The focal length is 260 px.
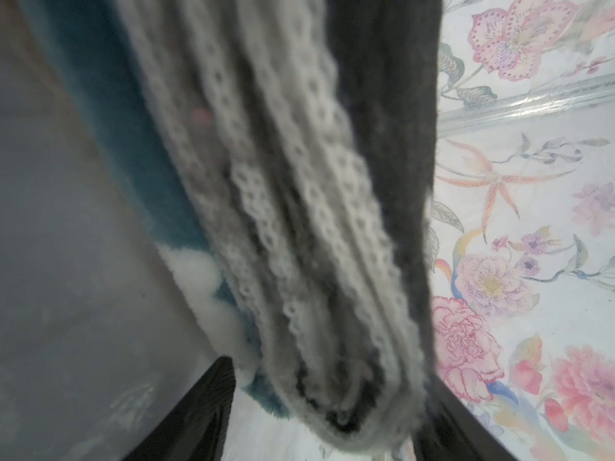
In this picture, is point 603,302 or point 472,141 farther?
point 472,141

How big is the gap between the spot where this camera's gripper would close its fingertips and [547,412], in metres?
0.505

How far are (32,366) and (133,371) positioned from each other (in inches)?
0.95

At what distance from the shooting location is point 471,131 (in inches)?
21.30

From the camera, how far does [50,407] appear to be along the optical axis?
0.062 m

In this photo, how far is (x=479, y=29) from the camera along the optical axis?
395 millimetres

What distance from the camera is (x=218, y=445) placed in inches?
3.34

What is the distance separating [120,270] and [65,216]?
0.019m

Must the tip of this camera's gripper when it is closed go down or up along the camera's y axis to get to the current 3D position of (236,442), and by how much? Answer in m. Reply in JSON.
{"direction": "down", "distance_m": 0.038}

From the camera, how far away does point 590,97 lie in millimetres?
463

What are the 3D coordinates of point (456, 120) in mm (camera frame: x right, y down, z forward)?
(325, -225, 542)

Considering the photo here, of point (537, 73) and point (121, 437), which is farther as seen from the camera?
point (537, 73)

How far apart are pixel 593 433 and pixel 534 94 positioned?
1.793 ft

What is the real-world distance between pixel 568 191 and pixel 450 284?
0.873 feet

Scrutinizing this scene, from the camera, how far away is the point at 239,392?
120mm

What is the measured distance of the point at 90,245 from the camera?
0.073 meters

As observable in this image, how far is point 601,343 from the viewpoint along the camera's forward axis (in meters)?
0.377

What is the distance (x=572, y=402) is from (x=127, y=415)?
57.2 centimetres

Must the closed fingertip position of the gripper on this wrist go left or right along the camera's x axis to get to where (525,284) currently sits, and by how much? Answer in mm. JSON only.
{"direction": "right", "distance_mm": 375}

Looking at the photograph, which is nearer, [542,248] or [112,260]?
[112,260]

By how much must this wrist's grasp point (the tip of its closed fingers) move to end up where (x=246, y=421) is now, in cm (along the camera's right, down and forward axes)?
(-3.3, 3.4, 2.7)

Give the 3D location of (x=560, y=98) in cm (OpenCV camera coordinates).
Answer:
(49.8, -24.4, 47.6)

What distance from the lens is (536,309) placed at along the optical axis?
1.369 ft

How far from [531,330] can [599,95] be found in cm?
44.0

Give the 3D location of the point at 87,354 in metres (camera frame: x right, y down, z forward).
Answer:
(-0.055, 0.029, 0.069)

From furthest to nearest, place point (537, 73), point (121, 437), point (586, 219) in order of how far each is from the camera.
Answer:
point (537, 73), point (586, 219), point (121, 437)

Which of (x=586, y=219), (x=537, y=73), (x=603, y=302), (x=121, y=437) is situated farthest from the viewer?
(x=537, y=73)
